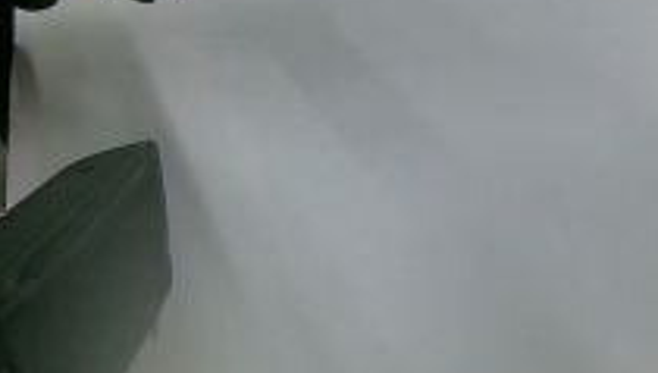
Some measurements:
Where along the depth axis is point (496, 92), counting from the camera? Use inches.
12 in
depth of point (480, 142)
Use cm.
29 cm
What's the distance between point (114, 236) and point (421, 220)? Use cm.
19 cm
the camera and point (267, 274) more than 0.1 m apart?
Yes
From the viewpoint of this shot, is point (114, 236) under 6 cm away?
No
